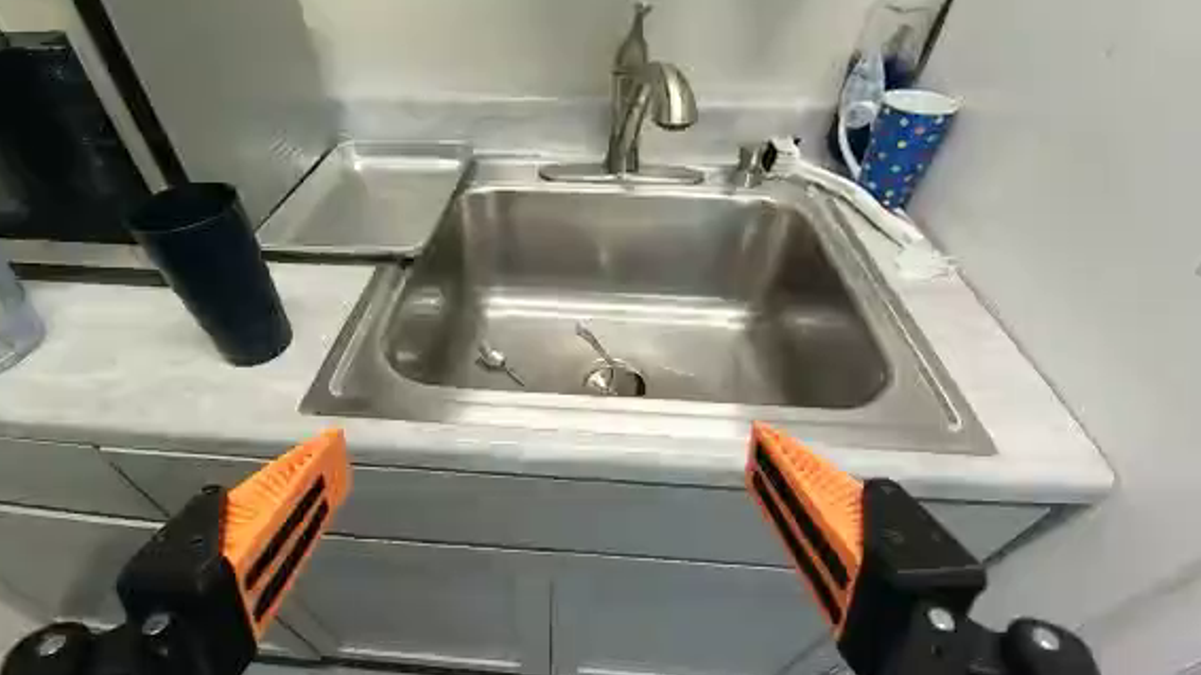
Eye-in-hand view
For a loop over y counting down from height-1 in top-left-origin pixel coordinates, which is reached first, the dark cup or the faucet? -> The dark cup
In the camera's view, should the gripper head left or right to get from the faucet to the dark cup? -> Left
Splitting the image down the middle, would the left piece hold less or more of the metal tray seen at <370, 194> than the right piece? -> More
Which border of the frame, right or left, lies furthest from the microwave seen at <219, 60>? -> Right
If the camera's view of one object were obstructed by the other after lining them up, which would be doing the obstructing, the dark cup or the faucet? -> The dark cup
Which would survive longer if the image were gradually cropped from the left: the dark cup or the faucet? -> The faucet
